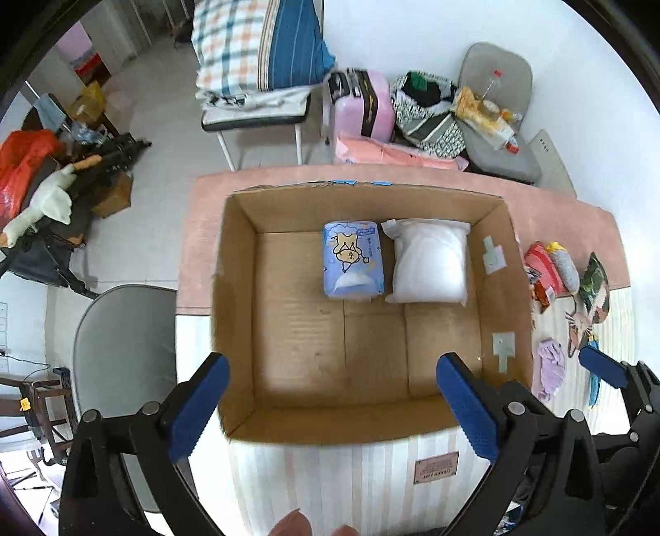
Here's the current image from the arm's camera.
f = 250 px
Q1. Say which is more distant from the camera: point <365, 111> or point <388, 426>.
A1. Point <365, 111> is further away.

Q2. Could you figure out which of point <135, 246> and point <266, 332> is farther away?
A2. I'd go with point <135, 246>.

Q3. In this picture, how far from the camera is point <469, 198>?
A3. 0.26 m or so.

